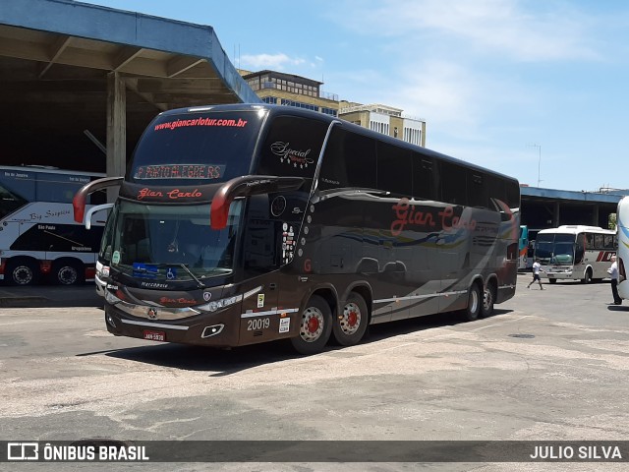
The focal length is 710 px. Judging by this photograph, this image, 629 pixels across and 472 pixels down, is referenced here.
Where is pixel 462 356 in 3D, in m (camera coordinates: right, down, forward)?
(2.56, 2.08, 12.22)

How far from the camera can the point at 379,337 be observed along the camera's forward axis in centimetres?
1484

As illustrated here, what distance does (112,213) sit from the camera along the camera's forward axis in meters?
11.4

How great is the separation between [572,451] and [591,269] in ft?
127

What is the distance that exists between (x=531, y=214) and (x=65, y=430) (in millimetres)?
75682

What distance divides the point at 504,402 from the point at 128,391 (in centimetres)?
455

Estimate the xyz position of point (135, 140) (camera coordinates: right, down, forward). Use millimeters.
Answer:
(-10955, -5853, 43188)

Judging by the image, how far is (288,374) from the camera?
10.1 meters

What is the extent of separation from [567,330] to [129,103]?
21581mm

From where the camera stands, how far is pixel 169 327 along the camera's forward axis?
10172 mm

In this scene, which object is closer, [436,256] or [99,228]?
[436,256]

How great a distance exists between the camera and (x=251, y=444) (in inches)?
252

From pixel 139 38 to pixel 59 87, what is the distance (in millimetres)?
9927

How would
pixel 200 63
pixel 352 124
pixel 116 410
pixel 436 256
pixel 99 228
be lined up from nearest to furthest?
1. pixel 116 410
2. pixel 352 124
3. pixel 436 256
4. pixel 200 63
5. pixel 99 228

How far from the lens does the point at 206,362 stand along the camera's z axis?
36.4 feet

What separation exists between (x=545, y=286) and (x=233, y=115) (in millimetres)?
31021

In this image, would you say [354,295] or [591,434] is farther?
[354,295]

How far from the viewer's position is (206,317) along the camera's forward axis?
9984 millimetres

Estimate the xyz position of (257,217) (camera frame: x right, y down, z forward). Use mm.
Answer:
(-829, -267, 10367)

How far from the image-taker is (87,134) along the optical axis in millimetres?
38125

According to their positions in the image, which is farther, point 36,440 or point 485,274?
point 485,274

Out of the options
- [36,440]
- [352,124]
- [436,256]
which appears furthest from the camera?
[436,256]

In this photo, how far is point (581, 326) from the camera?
1767 cm
